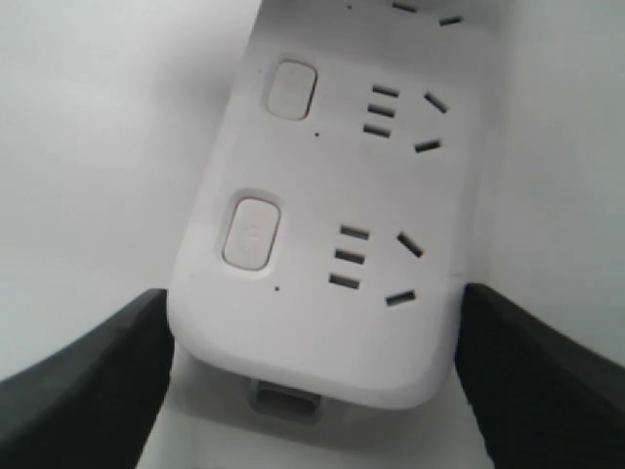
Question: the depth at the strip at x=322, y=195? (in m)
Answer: 0.114 m

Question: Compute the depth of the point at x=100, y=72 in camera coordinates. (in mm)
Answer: 157 mm

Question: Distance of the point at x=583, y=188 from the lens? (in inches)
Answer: 6.3 in

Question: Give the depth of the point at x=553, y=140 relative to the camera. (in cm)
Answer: 16.3 cm

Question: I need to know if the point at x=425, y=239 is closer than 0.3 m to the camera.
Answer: yes

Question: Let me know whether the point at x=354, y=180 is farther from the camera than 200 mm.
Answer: no

